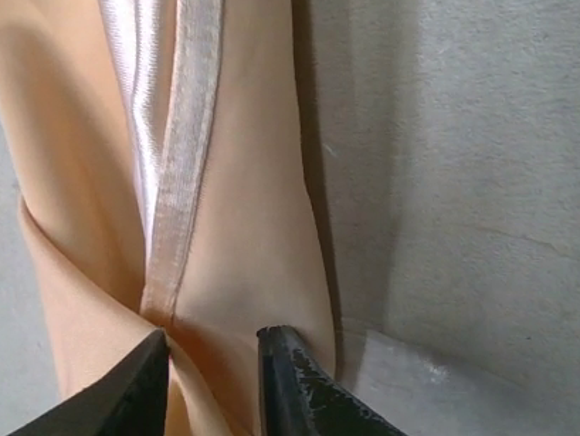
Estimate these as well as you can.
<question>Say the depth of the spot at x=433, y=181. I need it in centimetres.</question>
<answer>About 13.8 centimetres from the camera.</answer>
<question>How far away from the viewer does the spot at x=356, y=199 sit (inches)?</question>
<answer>I'd estimate 5.9 inches.</answer>
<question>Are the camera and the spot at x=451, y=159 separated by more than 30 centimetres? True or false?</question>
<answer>false</answer>
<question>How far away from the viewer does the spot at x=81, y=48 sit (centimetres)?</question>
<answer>Around 17.3 centimetres.</answer>
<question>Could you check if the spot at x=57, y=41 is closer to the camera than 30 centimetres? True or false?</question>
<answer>true</answer>
